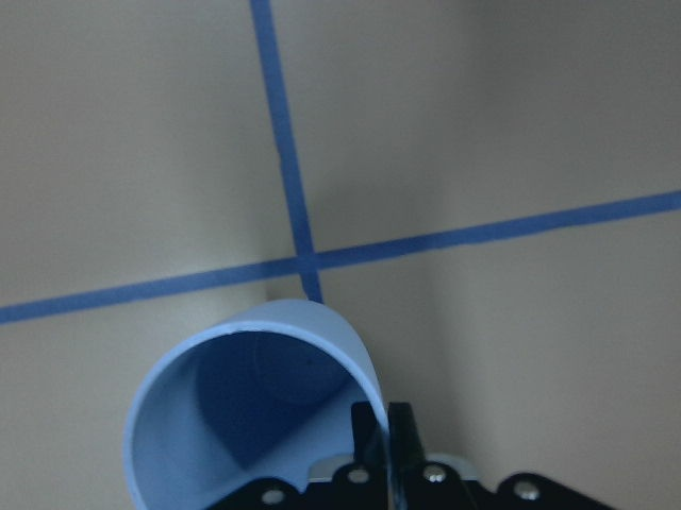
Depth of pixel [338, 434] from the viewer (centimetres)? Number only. 21
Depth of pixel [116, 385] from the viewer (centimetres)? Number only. 28
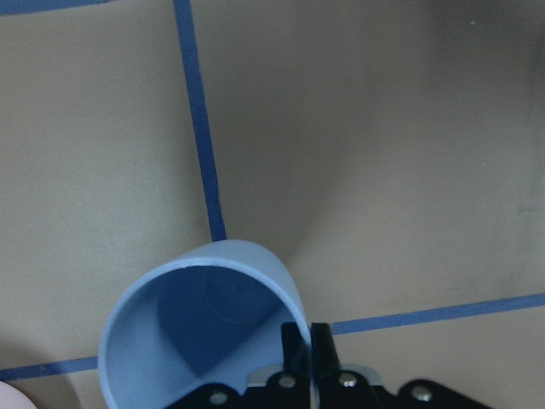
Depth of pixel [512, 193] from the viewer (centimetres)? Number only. 26
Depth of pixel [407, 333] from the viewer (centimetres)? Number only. 28
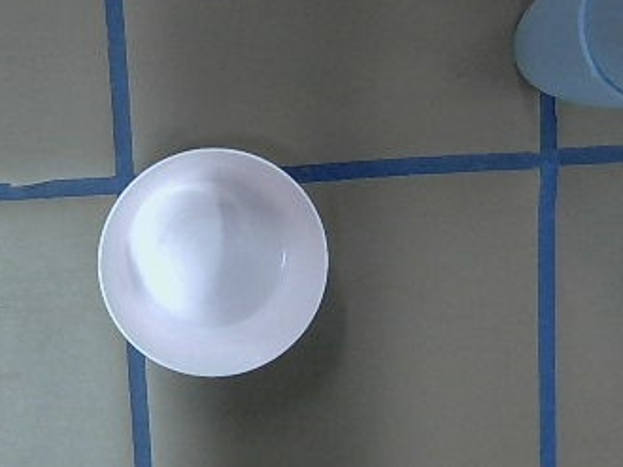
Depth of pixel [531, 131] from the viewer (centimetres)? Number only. 51
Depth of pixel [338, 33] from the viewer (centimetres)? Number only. 49
